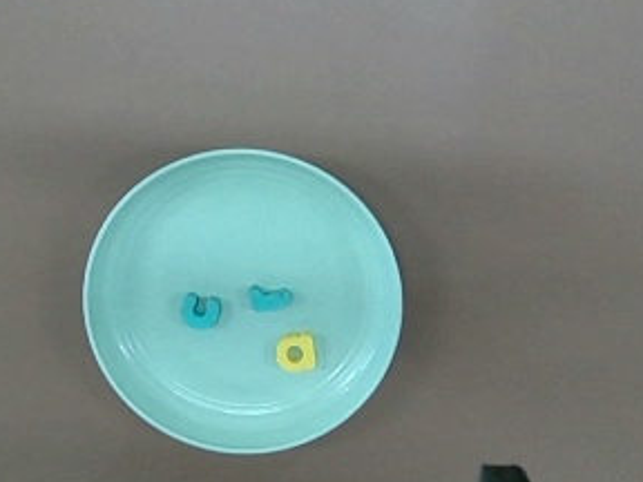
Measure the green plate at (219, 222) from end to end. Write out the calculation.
Real size ≈ 19.6 cm
Endpoints: (85, 301), (400, 301)
Size in the image = 400 - 85 = 315 px
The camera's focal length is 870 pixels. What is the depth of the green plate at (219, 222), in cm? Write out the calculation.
Depth = focal length * real size / size in the image = 870 * 19.6 / 315 = 54.1 cm
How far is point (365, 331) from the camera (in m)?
0.552
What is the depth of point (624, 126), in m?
0.534
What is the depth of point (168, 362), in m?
0.564
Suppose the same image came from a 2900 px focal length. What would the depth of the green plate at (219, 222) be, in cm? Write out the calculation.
Depth = focal length * real size / size in the image = 2900 * 19.6 / 315 = 180.4 cm
